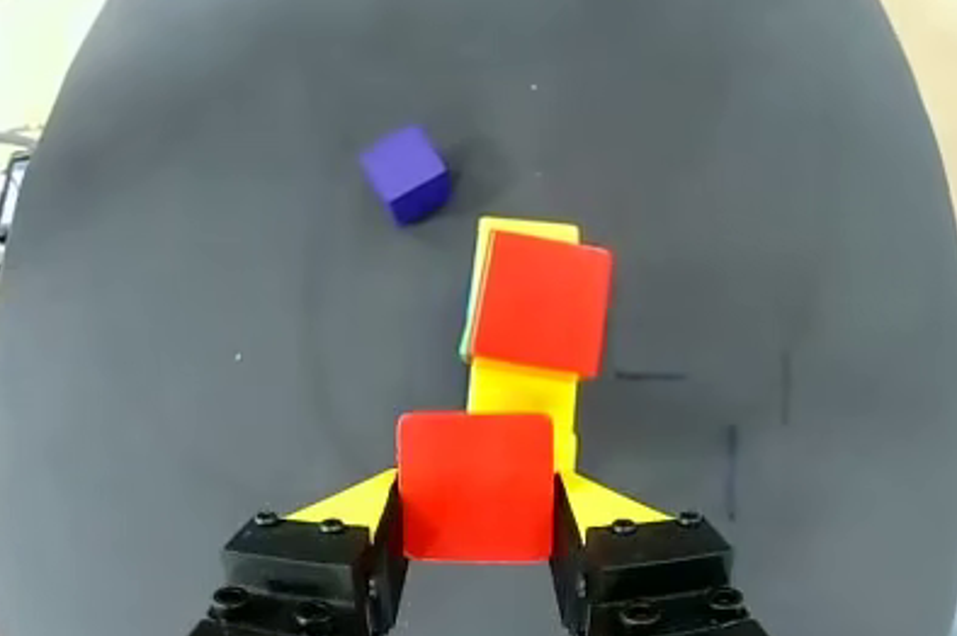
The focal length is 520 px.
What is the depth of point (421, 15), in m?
0.28
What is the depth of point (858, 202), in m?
0.26
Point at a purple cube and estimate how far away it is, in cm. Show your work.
Location: (409, 173)
Edges: (380, 194), (438, 154)
Size in the image = sqrt((438 - 380)^2 + (194 - 154)^2) = 70 px
Actual size ≈ 3.1 cm
Depth = focal length * actual size / size in the image = 520 * 3.1 / 70 = 23.0 cm
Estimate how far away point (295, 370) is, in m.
0.23
